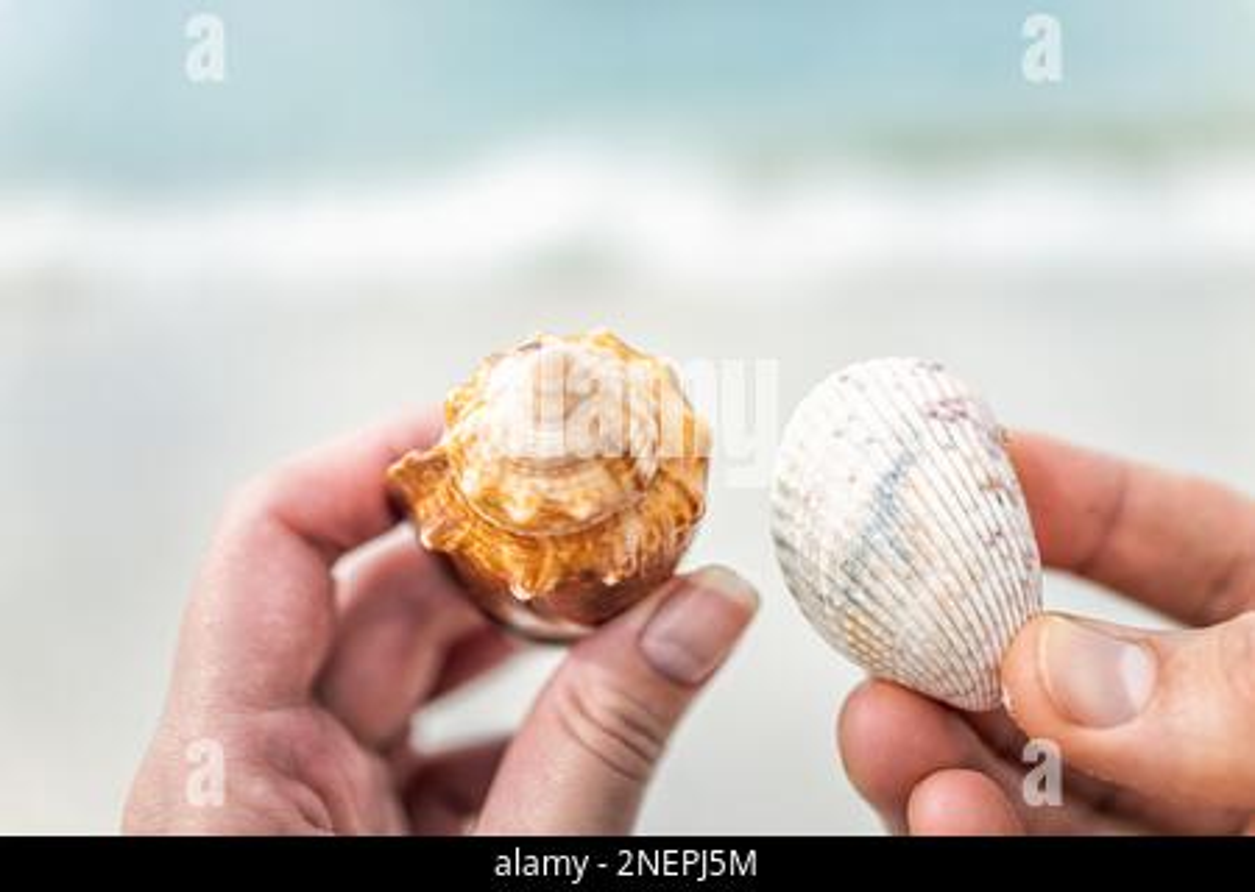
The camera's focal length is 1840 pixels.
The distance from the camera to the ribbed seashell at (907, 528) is 0.26 metres.
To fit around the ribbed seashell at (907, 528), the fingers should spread 0.03 metres.
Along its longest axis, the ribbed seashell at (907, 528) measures 0.05 metres.
